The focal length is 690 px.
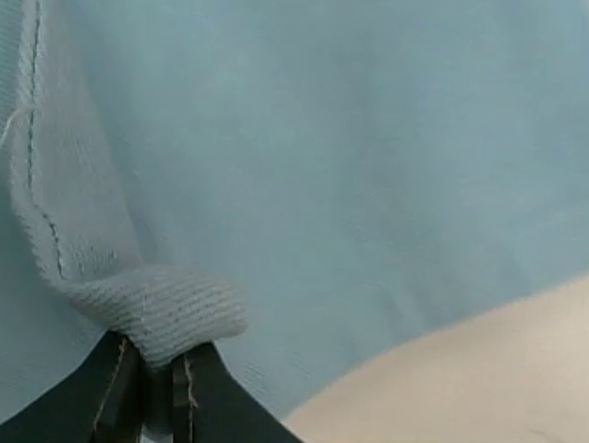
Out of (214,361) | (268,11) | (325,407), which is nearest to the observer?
(214,361)

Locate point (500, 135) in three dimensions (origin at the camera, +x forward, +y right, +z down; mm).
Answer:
(212, 59, -25)

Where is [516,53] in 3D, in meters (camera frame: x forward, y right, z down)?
(0.208, 0.062, -0.048)

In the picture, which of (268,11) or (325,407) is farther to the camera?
(325,407)

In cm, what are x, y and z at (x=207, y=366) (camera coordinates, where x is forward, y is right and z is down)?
(10.6, -1.4, 2.3)

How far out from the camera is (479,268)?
0.221 m

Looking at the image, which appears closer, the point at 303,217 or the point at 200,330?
the point at 200,330

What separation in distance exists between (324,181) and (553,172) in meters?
0.069

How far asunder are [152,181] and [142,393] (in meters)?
0.104

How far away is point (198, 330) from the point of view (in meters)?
0.123

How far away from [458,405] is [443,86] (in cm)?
10.2

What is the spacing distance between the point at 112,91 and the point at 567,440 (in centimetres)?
18.7

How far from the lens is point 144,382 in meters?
0.107

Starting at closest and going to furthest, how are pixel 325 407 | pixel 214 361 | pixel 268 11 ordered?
pixel 214 361
pixel 268 11
pixel 325 407

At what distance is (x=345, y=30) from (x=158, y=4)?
5.2 cm

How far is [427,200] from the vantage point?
0.697ft

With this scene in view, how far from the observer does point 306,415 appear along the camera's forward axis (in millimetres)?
221

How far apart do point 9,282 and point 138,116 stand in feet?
0.205

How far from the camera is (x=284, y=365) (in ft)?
0.701

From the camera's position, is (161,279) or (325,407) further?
(325,407)

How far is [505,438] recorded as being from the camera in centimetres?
23.7

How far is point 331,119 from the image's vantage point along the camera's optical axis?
202 millimetres

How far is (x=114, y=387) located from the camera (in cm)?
9.4
